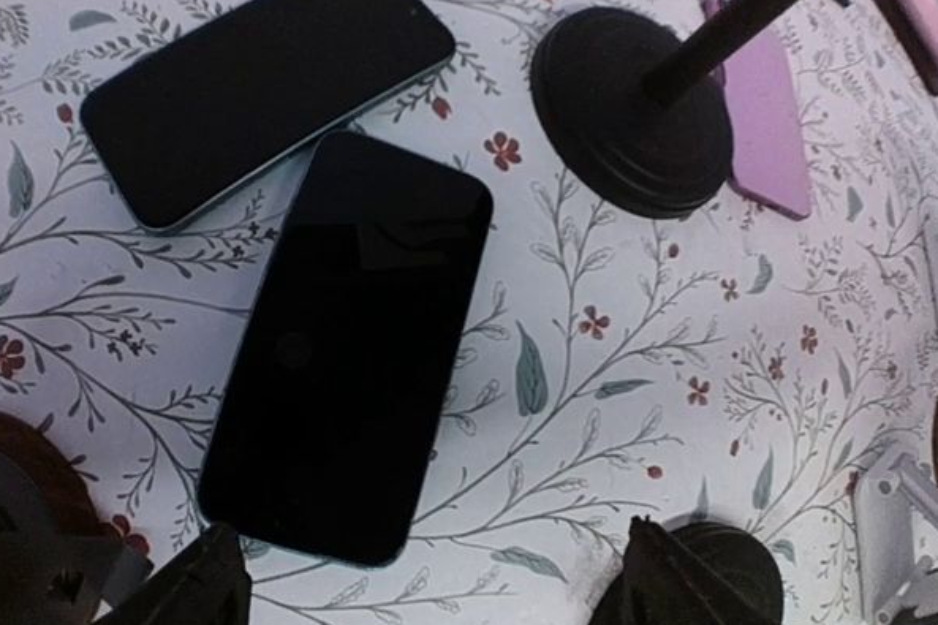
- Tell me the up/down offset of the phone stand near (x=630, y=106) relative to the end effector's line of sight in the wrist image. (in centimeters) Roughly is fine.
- 6 centimetres up.
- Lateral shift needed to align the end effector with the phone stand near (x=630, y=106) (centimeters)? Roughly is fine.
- 9 centimetres to the right.
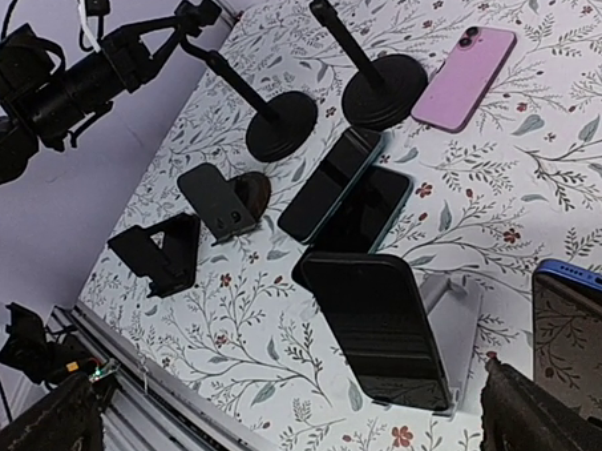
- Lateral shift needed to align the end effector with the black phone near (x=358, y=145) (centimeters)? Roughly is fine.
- 8 centimetres to the right.
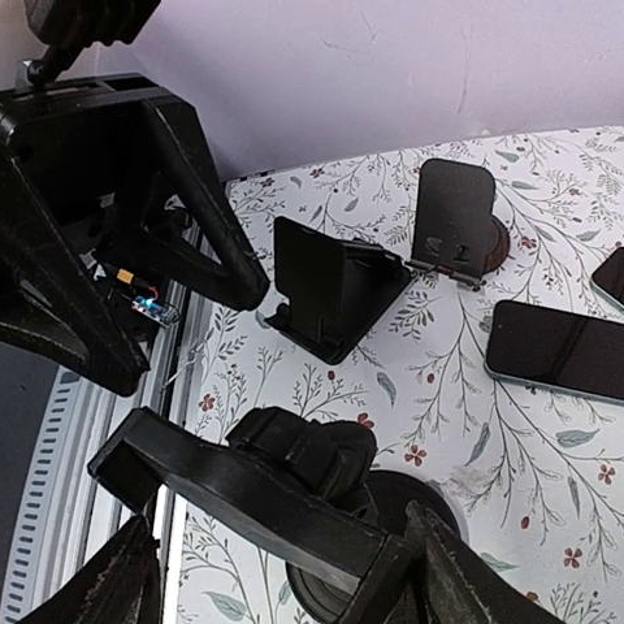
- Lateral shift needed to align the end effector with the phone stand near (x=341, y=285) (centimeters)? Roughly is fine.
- 5 centimetres to the right.
